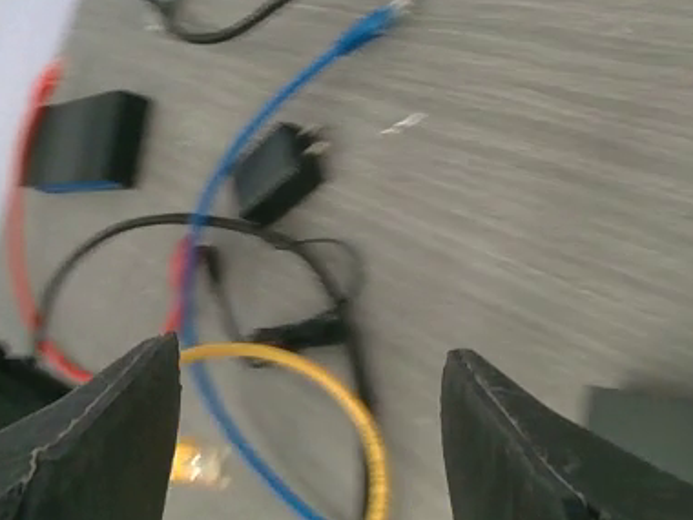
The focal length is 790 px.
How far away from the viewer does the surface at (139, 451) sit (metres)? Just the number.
0.116

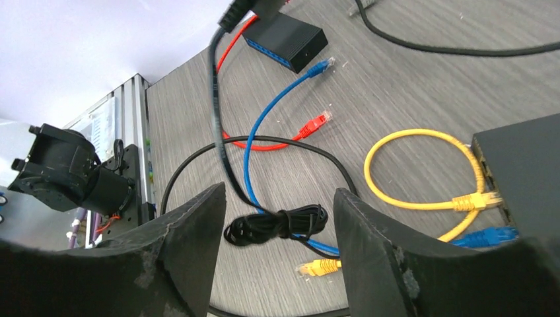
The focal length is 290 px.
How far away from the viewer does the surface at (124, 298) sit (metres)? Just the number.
0.060

